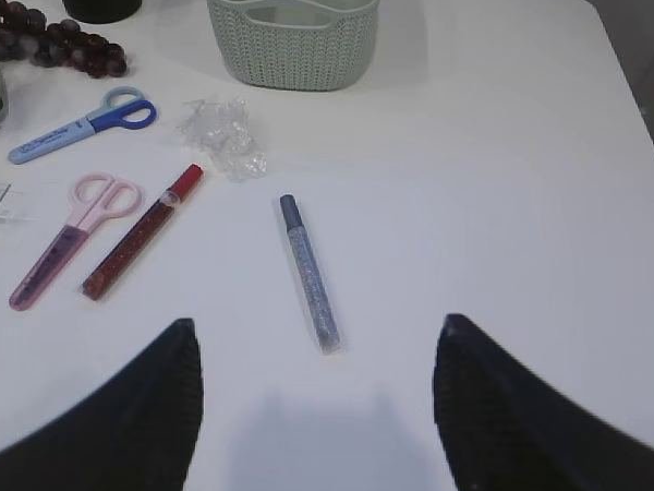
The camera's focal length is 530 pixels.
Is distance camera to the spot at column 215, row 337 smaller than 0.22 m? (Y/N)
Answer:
N
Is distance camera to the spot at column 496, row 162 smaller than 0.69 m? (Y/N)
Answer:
Y
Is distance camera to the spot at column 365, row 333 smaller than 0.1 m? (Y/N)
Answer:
N
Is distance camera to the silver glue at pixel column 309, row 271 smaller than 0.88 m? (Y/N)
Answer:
Y
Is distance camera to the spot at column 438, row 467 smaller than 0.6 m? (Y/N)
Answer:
Y
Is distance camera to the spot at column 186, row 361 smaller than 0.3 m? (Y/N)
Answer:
Y
